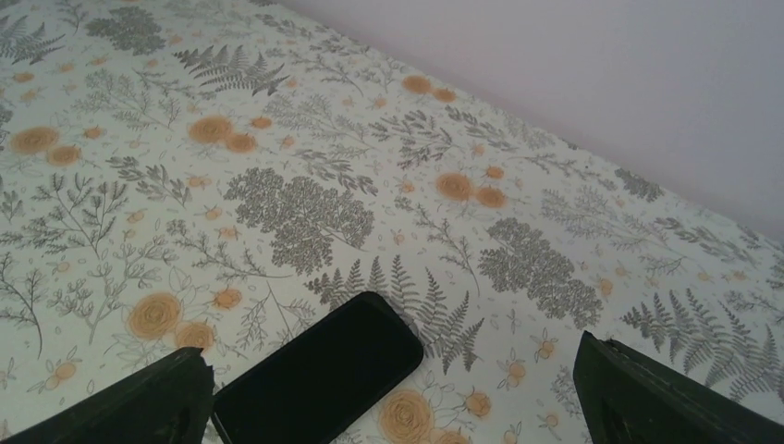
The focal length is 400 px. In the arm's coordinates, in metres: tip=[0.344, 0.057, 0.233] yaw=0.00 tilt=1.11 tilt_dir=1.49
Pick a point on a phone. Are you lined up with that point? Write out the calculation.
Phone: at (298, 398)
Where the gripper would land if lowered straight down: below the picture
Gap right in the picture ≈ -0.044 m
Gap up in the picture ≈ 0.043 m
Picture right, in the arm's axes = (cos(yaw), sin(yaw)) = (cos(0.00), sin(0.00)) = (1.000, 0.000)
Picture up, in the arm's axes = (-sin(yaw), cos(yaw)) = (0.000, 1.000)
Move = gap right × picture right + gap up × picture up = -0.044 × (1.000, 0.000) + 0.043 × (0.000, 1.000) = (-0.044, 0.043) m
Target = tip + move = (0.344, 0.057) + (-0.044, 0.043) = (0.300, 0.100) m
Length of the move = √((-0.044)² + 0.043²) = 0.062 m
Lined up (within 0.02 m)? 0.062 ≥ 0.02, so no
